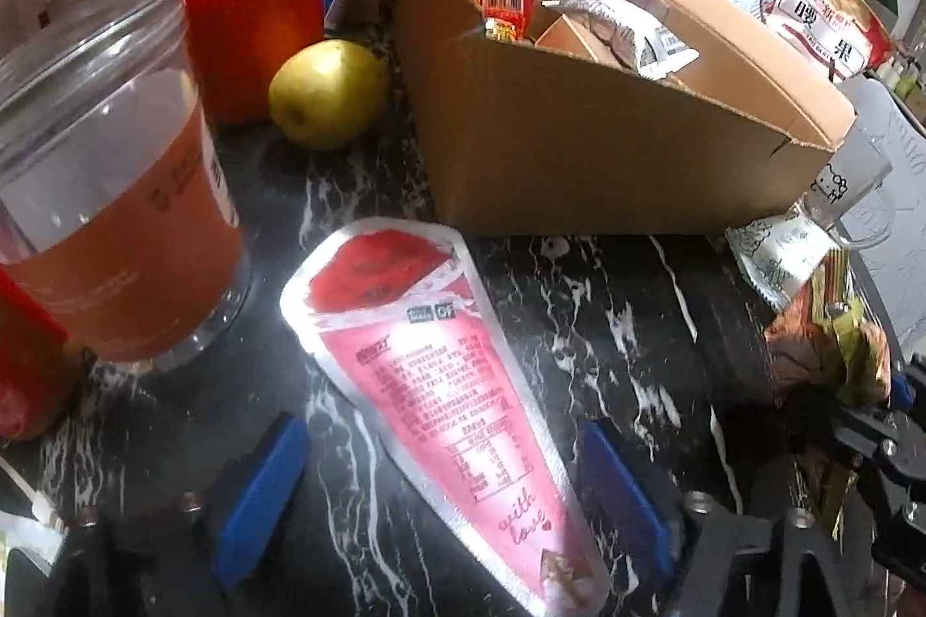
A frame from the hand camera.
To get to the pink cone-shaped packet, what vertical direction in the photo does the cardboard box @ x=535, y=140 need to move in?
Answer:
Down.
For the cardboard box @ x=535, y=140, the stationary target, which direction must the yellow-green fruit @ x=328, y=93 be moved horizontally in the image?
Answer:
Right.
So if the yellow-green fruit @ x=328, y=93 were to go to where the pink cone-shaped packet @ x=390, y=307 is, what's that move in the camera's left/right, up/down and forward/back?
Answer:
2.9 cm right / 8.9 cm down / 1.0 cm back.
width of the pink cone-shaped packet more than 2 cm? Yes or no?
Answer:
Yes.
